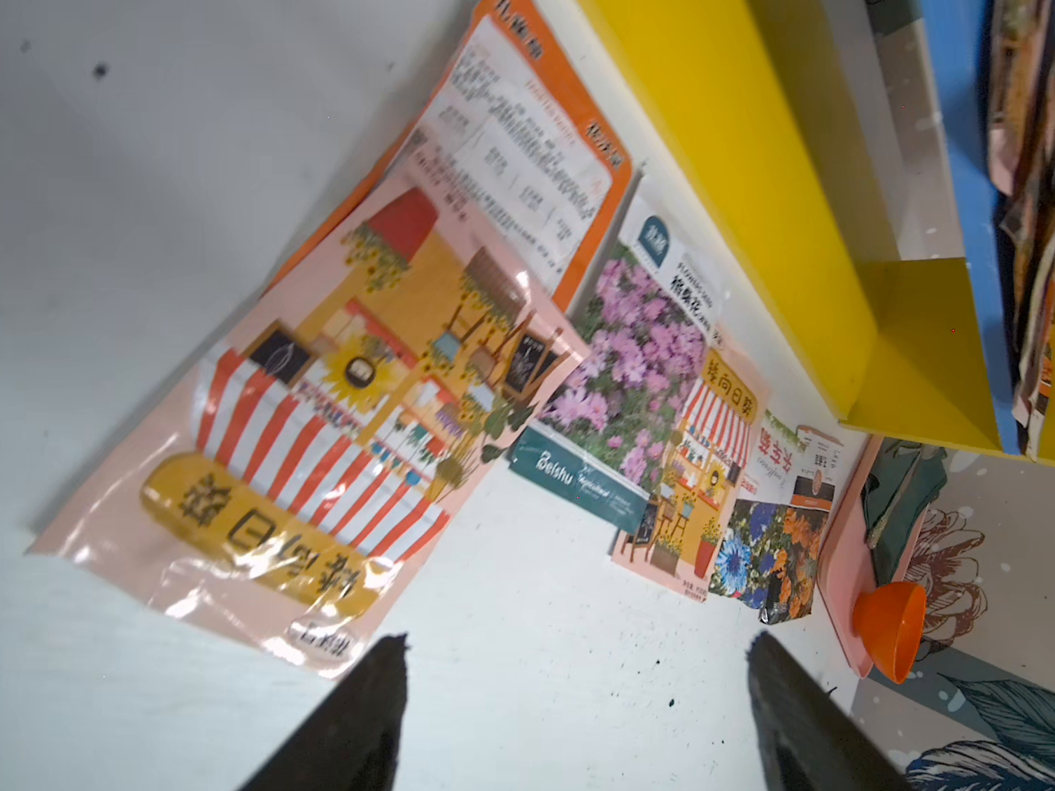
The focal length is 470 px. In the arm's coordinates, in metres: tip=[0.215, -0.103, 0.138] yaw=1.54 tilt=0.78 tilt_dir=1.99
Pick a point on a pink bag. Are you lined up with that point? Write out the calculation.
Pink bag: at (292, 441)
Spot straight below the gripper: (367, 483)
Error right in the picture ~ -0.024 m
Error up in the picture ~ 0.020 m
Picture right, in the arm's axes = (cos(yaw), sin(yaw)) = (cos(1.54), sin(1.54)) = (0.031, 1.000)
Picture up, in the arm's axes = (-sin(yaw), cos(yaw)) = (-1.000, 0.031)
Move = error right * picture right + error up * picture up = -0.024 * (0.031, 1.000) + 0.020 * (-1.000, 0.031) = (-0.021, -0.023) m
New position = tip + move = (0.215, -0.103) + (-0.021, -0.023) = (0.194, -0.126) m
Length of the move = sqrt((-0.021)**2 + (-0.023)**2) = 0.031 m
Lined up (within 0.02 m)? 0.031 >= 0.02, so no
